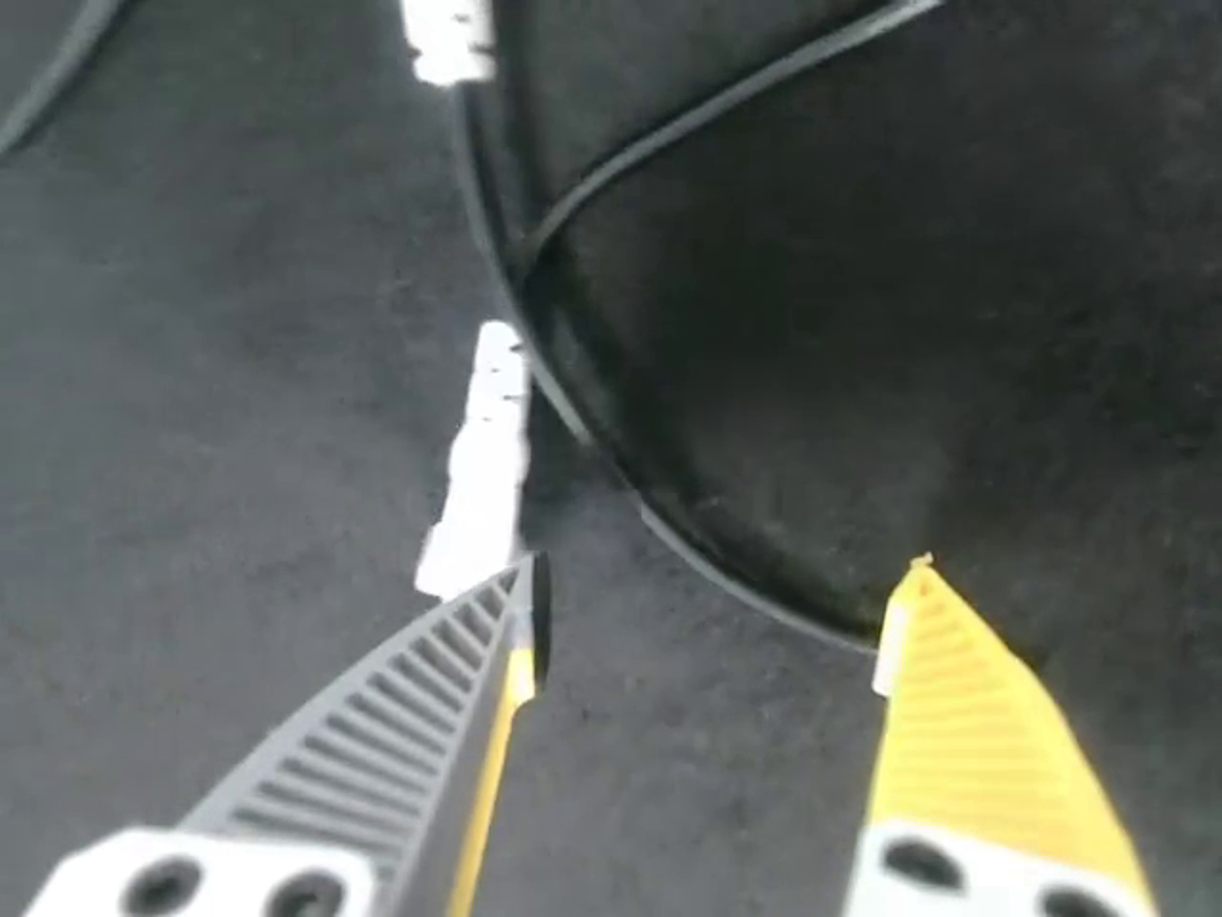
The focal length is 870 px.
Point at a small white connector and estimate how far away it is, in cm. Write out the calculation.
Location: (478, 511)
Opposite edges: (449, 454), (523, 474)
Size in pixels = sqrt((523 - 449)**2 + (474 - 454)**2) = 77 px
Physical size ~ 1.2 cm
Distance from the camera = focal length * physical size / size in pixels = 870 * 1.2 / 77 = 13.6 cm
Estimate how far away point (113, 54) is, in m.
0.132
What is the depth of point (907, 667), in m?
0.103
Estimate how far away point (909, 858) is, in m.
0.075
